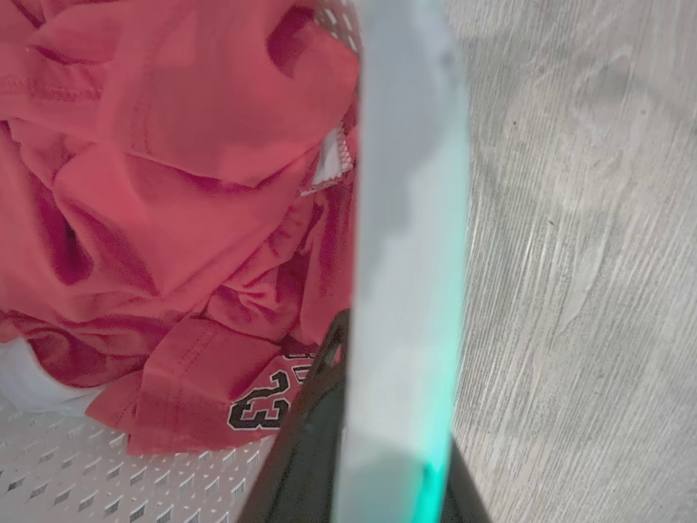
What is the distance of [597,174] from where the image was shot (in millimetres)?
216

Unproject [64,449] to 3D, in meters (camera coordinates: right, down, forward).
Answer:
(-0.160, 0.105, 0.199)

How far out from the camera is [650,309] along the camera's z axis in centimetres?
23.0

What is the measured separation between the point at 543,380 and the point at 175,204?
0.261m

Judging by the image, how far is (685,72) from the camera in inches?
7.64

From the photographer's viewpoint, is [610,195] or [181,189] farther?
[610,195]

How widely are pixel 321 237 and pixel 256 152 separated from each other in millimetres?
58

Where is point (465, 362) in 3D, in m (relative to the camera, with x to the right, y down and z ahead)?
(0.083, 0.073, 0.255)

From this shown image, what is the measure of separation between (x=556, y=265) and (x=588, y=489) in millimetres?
183

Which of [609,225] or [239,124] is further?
[609,225]

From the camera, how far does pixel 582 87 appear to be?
20.6 cm

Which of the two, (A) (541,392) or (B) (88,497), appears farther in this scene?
(A) (541,392)

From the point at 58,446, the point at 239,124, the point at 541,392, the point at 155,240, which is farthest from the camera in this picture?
the point at 541,392

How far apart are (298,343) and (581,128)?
0.714ft

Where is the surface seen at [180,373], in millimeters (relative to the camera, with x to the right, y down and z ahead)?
(-92, 61, 196)

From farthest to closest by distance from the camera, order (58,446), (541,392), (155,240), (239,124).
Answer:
(541,392) → (58,446) → (155,240) → (239,124)

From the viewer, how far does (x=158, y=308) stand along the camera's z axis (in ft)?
0.647

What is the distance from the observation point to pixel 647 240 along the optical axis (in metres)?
0.220

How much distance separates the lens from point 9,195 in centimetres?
16.9

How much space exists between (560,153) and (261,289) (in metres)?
0.199

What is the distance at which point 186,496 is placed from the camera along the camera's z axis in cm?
18.7

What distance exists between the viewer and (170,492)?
0.188 metres

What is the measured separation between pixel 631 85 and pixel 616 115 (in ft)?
0.061
